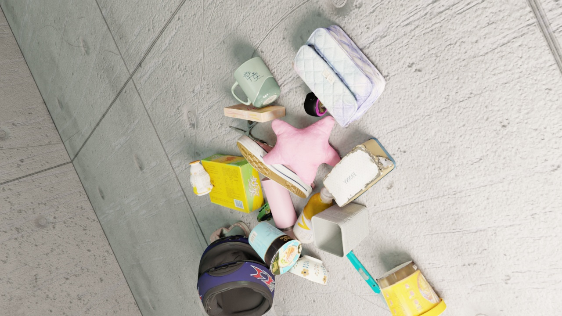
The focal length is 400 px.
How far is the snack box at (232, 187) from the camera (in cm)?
127.8
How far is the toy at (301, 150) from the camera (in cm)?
98.1
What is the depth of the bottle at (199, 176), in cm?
128.1
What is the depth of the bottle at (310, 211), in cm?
104.8
